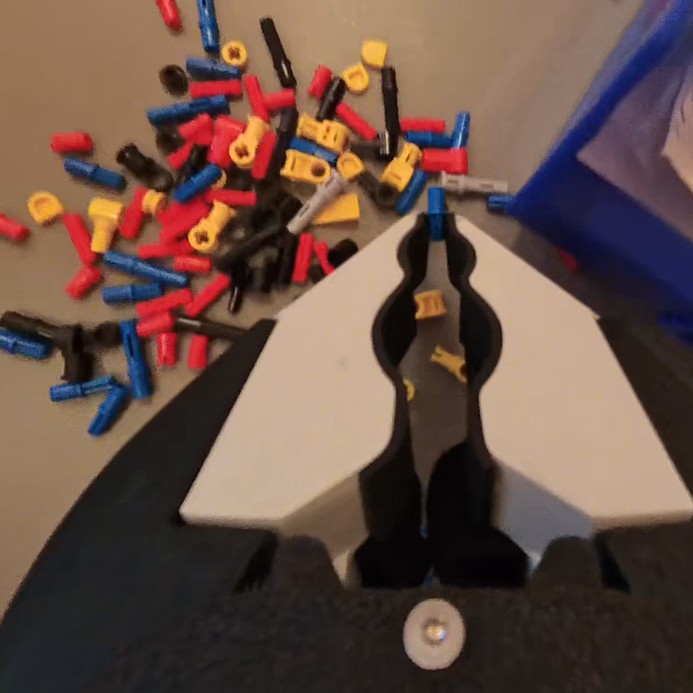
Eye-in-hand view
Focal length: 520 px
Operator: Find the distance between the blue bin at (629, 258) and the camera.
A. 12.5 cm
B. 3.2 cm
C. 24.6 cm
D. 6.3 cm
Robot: A. 12.5 cm
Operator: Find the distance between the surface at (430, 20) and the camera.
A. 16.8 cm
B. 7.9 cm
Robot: A. 16.8 cm
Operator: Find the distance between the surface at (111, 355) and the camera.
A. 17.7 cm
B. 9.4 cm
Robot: A. 17.7 cm
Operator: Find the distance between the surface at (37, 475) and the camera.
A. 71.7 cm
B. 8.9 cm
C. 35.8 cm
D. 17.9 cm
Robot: D. 17.9 cm
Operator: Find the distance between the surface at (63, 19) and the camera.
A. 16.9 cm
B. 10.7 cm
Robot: A. 16.9 cm
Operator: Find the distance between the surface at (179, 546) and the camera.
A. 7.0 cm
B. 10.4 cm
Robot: A. 7.0 cm
